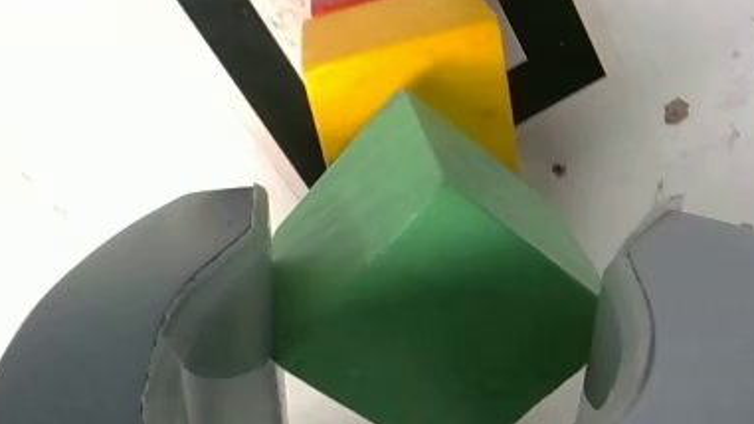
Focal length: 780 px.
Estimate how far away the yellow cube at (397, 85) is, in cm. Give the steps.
Actual span ~ 4.0 cm
Edges: (309, 98), (505, 71)
Span in pixels = sqrt((505 - 309)**2 + (98 - 71)**2) = 198 px
Distance = focal length * actual span / span in pixels = 780 * 4.0 / 198 = 15.8 cm
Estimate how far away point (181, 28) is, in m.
0.23
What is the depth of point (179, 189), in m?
0.26
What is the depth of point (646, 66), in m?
0.23
